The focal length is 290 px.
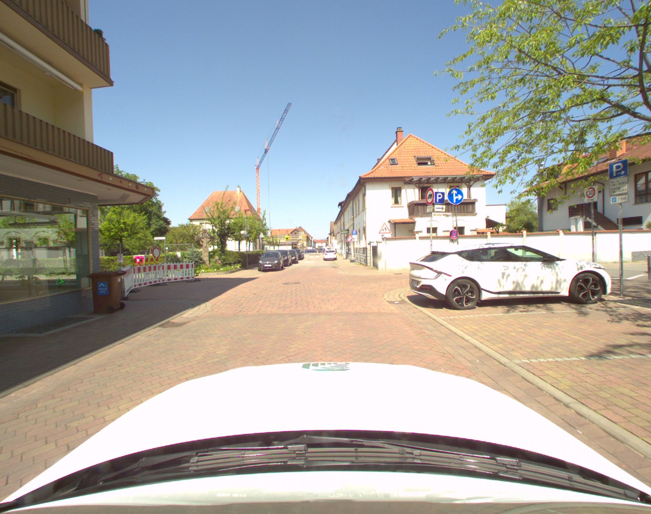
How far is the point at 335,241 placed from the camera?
256 feet

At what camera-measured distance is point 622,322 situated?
536 cm

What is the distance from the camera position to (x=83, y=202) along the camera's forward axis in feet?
25.0

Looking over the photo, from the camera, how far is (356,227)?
3001 centimetres

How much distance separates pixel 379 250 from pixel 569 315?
12.7m

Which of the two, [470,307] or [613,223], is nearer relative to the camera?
[470,307]

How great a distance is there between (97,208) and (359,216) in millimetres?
21794

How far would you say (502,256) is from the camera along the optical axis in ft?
23.6

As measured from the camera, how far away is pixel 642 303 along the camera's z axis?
6.73 m

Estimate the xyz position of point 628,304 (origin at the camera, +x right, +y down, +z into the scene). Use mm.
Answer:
(6703, 1039, 6625)

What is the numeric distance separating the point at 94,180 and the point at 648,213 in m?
31.8

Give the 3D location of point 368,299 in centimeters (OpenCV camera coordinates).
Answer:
(130, 127, 897)

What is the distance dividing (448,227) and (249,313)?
59.3 ft

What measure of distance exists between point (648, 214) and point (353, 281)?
77.4 ft

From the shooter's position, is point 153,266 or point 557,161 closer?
point 557,161

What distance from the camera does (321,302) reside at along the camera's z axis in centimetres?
860

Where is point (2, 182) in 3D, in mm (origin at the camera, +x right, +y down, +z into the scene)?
(-6339, -1443, 5675)

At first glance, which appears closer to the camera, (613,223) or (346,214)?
(613,223)

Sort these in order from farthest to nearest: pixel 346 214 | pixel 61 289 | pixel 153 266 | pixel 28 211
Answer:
pixel 346 214
pixel 153 266
pixel 61 289
pixel 28 211

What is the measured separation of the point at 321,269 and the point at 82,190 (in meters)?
15.9

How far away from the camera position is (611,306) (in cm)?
661

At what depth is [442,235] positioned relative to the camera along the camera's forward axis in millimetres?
21366

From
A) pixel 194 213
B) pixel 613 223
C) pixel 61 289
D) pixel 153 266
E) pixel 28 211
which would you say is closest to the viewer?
pixel 28 211
